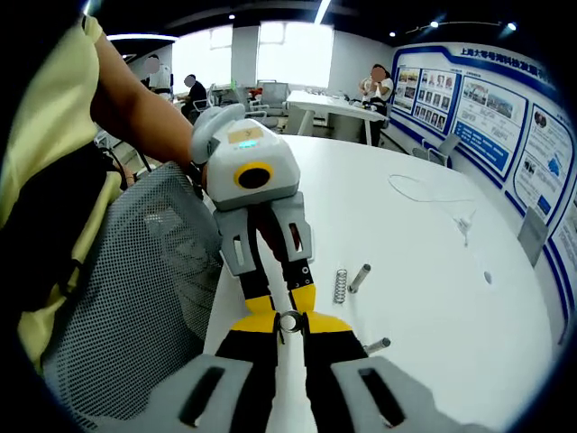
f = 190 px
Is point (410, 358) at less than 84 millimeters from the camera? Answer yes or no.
No.
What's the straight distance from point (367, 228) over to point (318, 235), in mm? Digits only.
107
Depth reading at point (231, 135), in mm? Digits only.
122
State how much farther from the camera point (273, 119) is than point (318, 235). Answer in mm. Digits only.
2037
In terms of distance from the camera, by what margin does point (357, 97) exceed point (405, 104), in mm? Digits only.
725
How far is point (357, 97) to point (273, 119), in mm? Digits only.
2624
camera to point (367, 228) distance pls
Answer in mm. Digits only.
360
